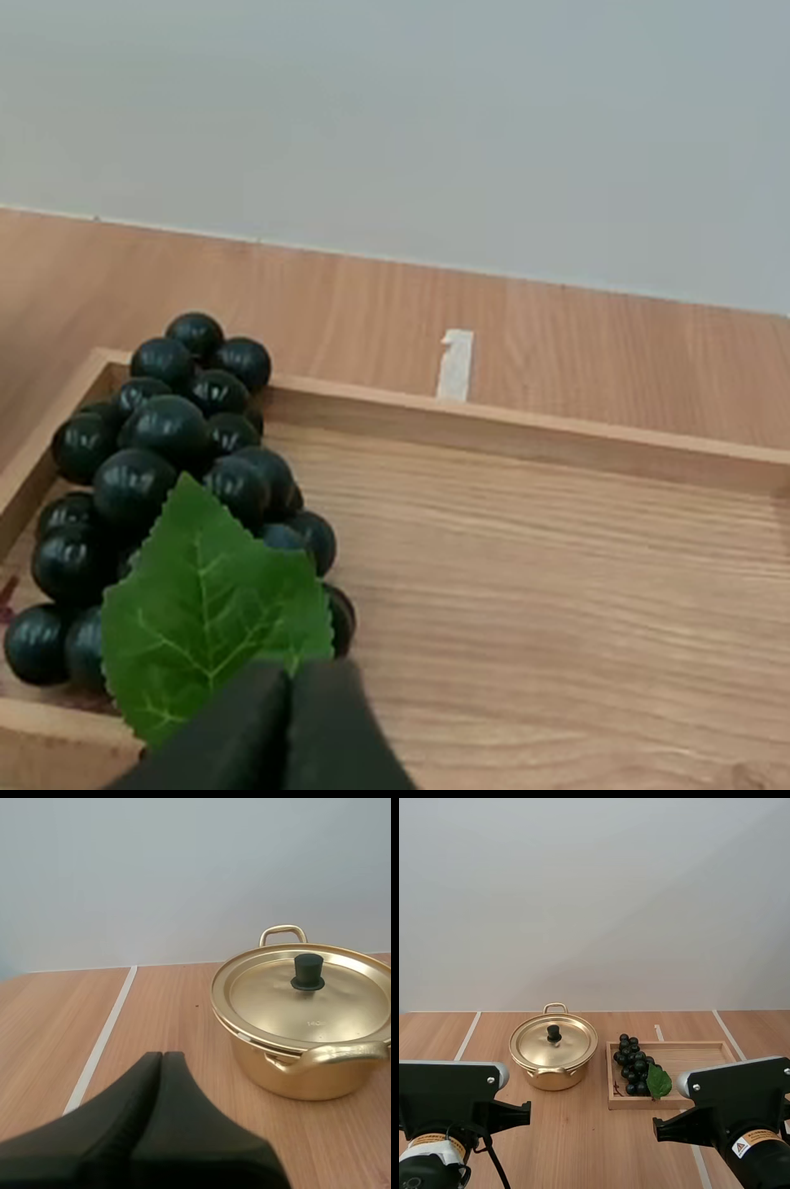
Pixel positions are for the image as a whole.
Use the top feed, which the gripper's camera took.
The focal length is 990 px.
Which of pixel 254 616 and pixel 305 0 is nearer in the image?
pixel 254 616

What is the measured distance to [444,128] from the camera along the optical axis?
449 mm

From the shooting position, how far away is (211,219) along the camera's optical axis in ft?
1.606

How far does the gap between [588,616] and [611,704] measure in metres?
0.032

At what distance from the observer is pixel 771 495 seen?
0.341m

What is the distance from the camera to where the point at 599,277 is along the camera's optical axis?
0.480 m

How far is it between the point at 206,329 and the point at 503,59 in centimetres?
18.9

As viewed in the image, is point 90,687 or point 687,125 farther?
point 687,125

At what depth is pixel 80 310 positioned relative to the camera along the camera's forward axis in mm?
423

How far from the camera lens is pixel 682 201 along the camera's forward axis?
0.454 metres

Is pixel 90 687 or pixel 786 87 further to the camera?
pixel 786 87

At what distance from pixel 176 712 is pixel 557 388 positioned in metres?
0.237

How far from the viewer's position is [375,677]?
10.27 inches

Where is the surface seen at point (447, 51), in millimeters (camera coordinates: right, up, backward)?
(23, 148, -431)

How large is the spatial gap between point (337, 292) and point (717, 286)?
18.4cm

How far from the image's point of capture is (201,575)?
8.69 inches

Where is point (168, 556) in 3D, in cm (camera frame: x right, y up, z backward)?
(-5.0, -3.6, -21.8)
